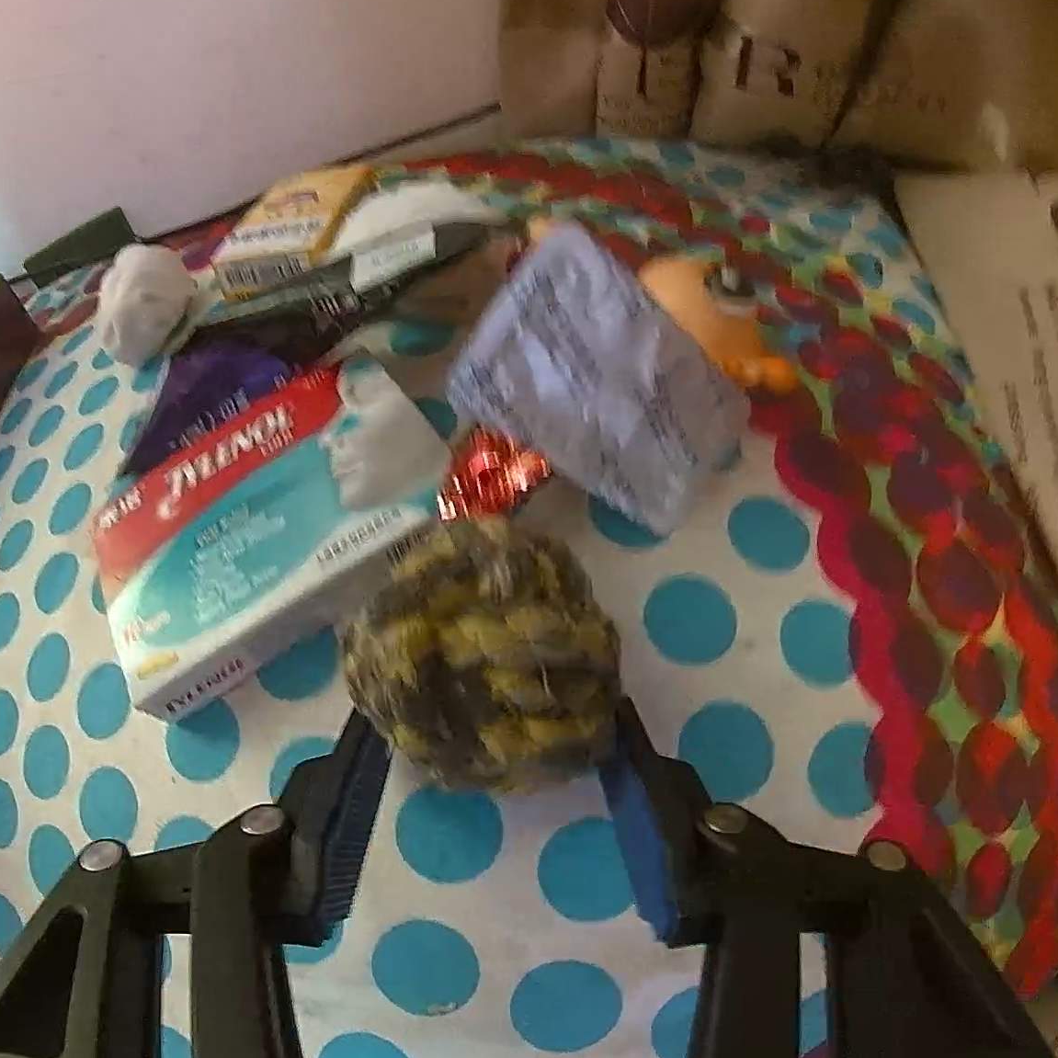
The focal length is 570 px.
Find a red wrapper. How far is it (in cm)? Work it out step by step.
Position in the image: (496, 480)
Endpoints: (450, 469), (527, 498)
Size in the image = √((527 - 450)² + (498 - 469)²) = 82 px
Actual size ≈ 1.8 cm
Distance = focal length · actual size / size in the image = 570 · 1.8 / 82 = 12.5 cm
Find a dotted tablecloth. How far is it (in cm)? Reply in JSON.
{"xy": [449, 955], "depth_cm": 10.3}
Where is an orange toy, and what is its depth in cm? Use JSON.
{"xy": [715, 301], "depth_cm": 12.5}
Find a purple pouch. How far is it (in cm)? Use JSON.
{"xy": [220, 383], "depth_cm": 16.1}
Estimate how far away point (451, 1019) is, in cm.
9.6
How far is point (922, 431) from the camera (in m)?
0.15
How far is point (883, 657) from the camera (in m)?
0.12
